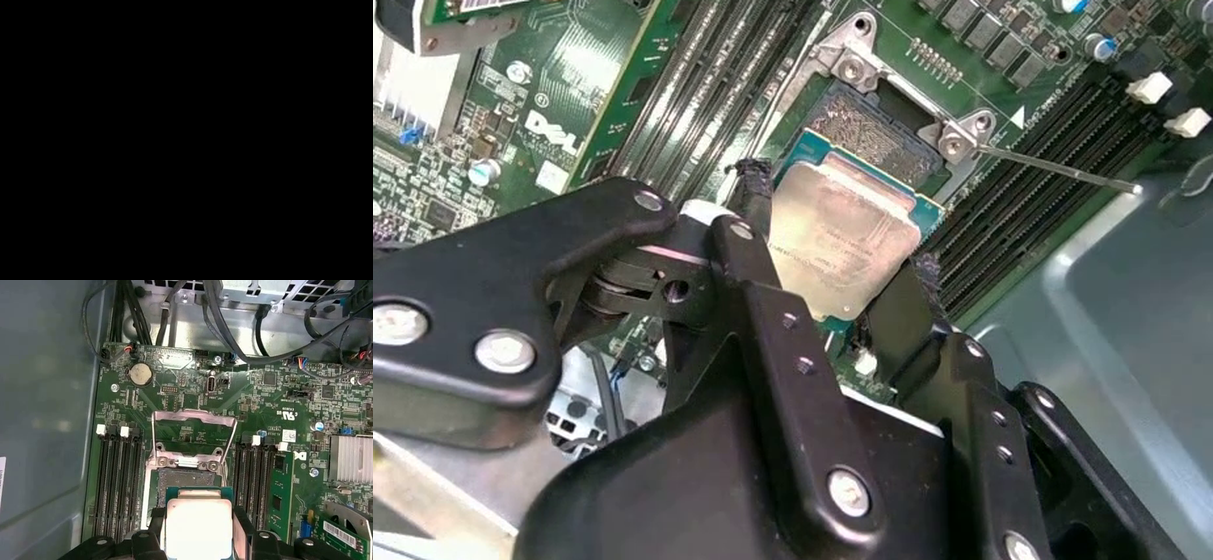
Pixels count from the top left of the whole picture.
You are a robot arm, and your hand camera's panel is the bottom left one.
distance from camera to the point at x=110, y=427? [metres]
0.199 metres
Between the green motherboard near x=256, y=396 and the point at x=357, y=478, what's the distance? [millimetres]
117 millimetres
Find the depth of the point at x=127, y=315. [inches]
9.3 inches
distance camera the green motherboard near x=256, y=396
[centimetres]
22.1 centimetres
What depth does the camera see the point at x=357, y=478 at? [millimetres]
207 millimetres
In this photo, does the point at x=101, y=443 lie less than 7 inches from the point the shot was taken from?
no
